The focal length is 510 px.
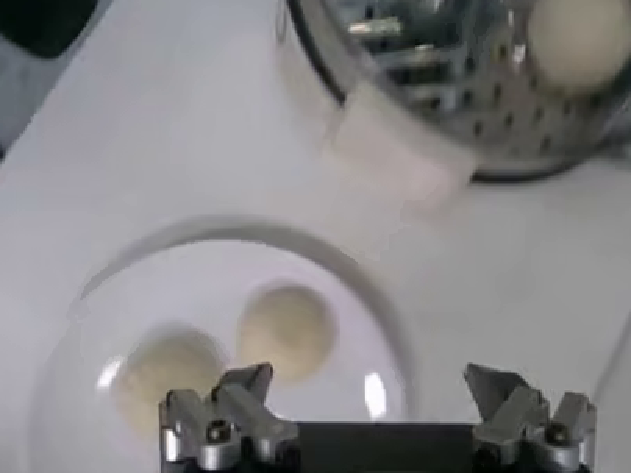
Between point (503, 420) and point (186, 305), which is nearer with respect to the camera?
point (503, 420)

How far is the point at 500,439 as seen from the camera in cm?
14.2

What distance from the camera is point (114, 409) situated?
41.6cm

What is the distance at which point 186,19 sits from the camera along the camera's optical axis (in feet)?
1.522

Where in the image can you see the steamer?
[466, 56]

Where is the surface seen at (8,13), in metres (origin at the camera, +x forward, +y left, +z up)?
(0.864, 0.494, 0.360)

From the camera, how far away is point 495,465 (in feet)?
0.456

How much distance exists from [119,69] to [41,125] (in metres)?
0.080

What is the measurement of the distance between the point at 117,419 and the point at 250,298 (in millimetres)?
142

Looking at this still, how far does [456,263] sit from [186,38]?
315 mm

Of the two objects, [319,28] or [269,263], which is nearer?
[319,28]

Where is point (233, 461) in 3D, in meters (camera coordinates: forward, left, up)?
(0.142, 0.023, -0.063)

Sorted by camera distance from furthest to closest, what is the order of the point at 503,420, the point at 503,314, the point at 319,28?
the point at 503,314, the point at 319,28, the point at 503,420

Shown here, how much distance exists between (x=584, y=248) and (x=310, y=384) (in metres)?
0.299

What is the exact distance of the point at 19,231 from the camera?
42.8 cm

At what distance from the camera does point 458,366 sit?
46.0 cm

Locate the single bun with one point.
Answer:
(584,27)

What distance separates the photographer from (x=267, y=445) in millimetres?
144

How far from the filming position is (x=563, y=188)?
1.613 feet

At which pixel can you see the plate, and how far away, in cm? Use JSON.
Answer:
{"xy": [74, 370], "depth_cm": 41.8}
